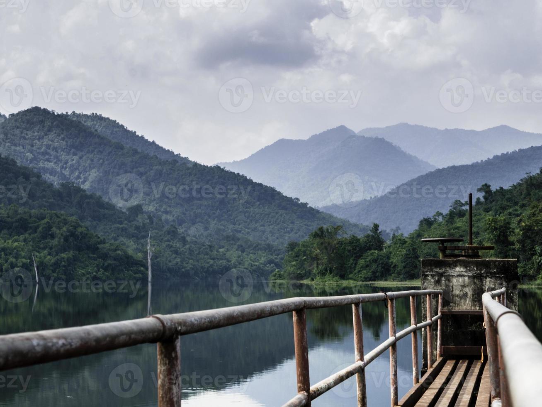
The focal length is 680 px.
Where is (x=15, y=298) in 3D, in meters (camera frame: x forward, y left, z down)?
(55.13, 20.66, 7.68)

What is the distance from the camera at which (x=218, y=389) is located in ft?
66.9

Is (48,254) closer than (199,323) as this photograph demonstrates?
No

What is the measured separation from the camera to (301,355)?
253 centimetres

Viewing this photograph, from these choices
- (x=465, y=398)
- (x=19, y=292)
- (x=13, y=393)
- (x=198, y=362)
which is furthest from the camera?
(x=19, y=292)

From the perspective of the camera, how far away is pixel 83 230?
7410cm

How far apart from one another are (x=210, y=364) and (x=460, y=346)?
18.2 metres

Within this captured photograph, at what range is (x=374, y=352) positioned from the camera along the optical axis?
395 centimetres

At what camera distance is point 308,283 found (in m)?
77.0

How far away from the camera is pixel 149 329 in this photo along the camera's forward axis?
140cm

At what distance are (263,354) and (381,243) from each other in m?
47.9

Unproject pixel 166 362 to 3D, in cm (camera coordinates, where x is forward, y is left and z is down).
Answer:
(151, 23, 35)

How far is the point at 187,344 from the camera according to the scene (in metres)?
30.6

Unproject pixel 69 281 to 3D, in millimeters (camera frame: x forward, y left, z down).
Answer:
(74397, 21975, 8496)

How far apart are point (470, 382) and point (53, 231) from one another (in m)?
72.9

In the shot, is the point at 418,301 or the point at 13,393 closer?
the point at 13,393

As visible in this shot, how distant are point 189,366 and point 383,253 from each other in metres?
48.5

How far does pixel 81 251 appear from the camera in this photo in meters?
74.4

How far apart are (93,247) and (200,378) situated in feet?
184

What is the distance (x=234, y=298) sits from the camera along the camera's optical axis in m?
55.6

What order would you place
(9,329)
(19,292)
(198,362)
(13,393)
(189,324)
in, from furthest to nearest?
1. (19,292)
2. (9,329)
3. (198,362)
4. (13,393)
5. (189,324)

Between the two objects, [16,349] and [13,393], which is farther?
[13,393]

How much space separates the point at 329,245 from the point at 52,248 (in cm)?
2984
